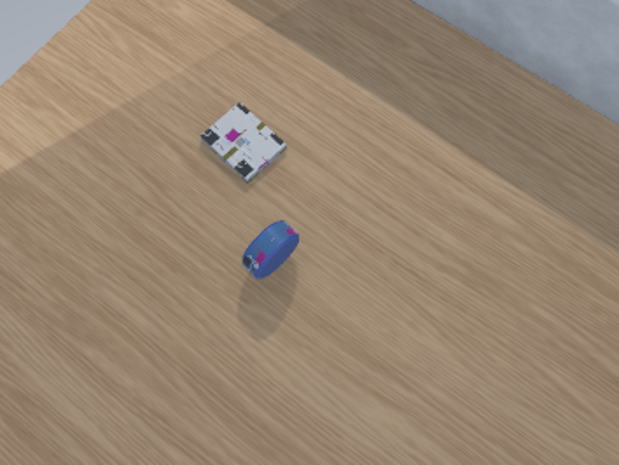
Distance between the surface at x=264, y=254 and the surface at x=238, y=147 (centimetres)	20.3
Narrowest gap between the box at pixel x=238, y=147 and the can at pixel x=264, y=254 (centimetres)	9.5
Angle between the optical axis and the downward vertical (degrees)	18
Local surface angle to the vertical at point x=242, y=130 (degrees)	90
